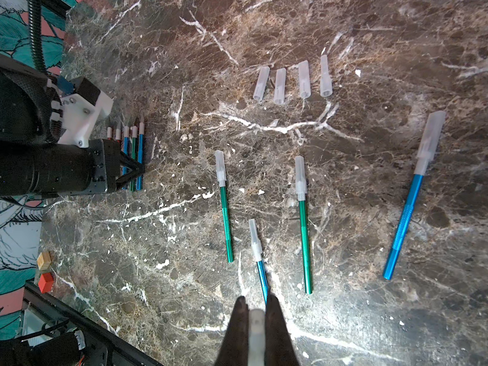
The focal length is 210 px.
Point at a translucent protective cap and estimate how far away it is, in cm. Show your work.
Location: (220, 169)
Edge pixels: (218, 150), (222, 186)
Span in the image = √((222 − 218)² + (186 − 150)²) = 36 px
Real span ≈ 4.8 cm
Depth = focal length × real span / span in the image = 210 × 4.8 / 36 = 28.0 cm
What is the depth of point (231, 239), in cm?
27.4
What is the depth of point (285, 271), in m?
0.24
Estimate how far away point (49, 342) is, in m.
0.37
